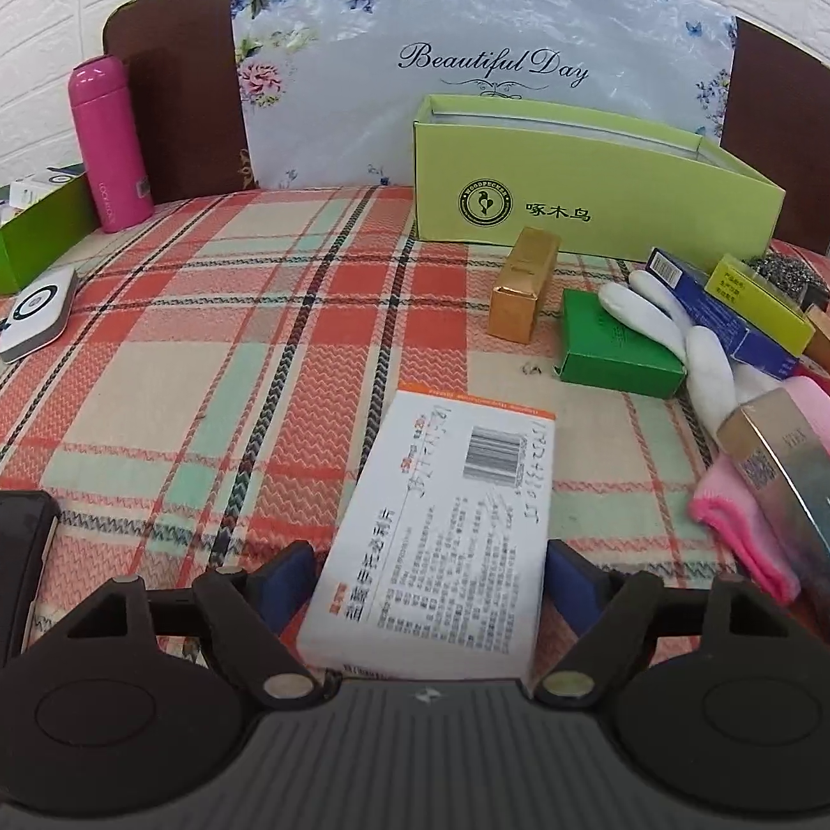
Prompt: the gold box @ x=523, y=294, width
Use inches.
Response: 1.0 in

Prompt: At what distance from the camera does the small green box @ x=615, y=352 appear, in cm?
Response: Its depth is about 21.4 cm.

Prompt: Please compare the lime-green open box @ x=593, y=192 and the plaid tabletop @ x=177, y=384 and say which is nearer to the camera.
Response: The plaid tabletop is closer.

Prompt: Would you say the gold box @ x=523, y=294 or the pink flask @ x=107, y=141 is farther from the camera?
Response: The pink flask is the farther one.

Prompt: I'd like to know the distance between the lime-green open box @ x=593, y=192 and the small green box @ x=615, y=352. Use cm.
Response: Roughly 13.9 cm in a straight line.

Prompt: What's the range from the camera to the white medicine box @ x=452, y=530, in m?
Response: 0.140 m, roughly.

